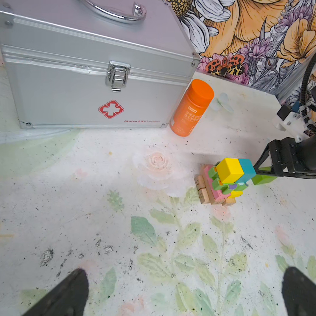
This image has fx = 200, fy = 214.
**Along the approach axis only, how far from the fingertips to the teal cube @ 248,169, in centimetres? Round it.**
25 centimetres.

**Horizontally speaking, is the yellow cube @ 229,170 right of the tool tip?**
Yes.

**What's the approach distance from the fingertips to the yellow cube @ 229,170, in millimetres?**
230 millimetres.

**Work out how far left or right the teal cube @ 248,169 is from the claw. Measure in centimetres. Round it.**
Right by 11 centimetres.

